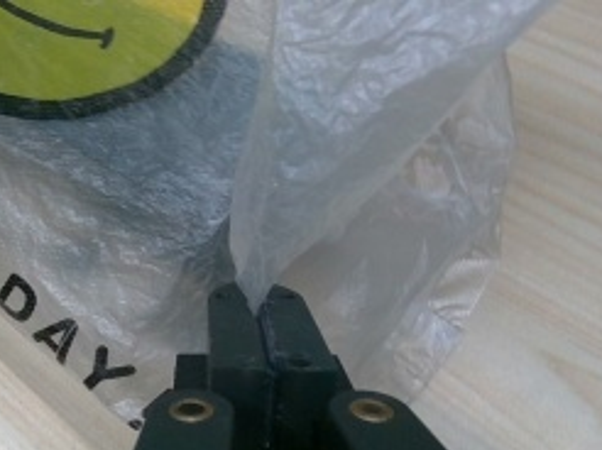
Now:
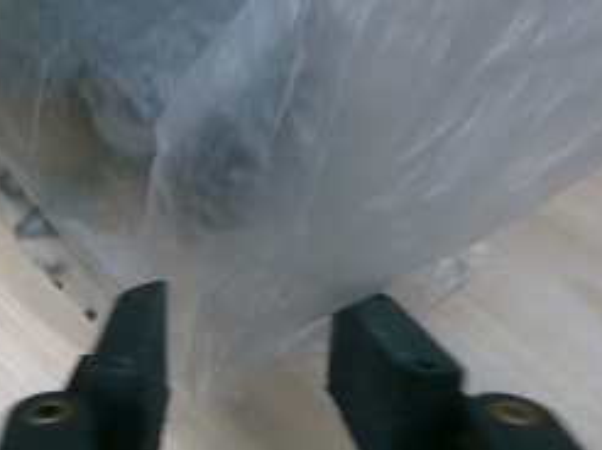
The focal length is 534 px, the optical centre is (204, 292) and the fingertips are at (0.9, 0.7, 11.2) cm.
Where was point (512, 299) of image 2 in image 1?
[489, 371]
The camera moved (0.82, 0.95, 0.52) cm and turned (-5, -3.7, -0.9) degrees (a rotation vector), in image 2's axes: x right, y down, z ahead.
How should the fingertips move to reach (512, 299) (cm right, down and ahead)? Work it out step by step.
In image 1: (489, 371)
Lens distortion: small
Corrected for the turn = (489, 371) rotated by (5, 3.7, 0.9) degrees = (531, 331)
Shift in y = 331 - 299 = 32 px
Pixels from centre = 331 - 292 = 39 px
Depth = (focal length × move down - pixels from centre × move ahead) / shift = (534 × 0.95 - 39 × 0.52) / 32 = (507.3 - 20.28) / 32 = 487.02 / 32 = 15.2 cm
Right of the camera = (x - centre x) × depth / focal length = (512 - 204) × 15.2 / 534 = 8.8 cm
Down from the camera = (y - centre y) × depth / focal length = (299 - 292) × 15.2 / 534 = 0.2 cm
From the fingertips = (right, down, depth) - fingertips = (8.8, 0.2, 15.2) - (0.9, 0.7, 11.2) = (7.9, -0.5, 4.0) cm
Would closing now pinch that exact spot? no
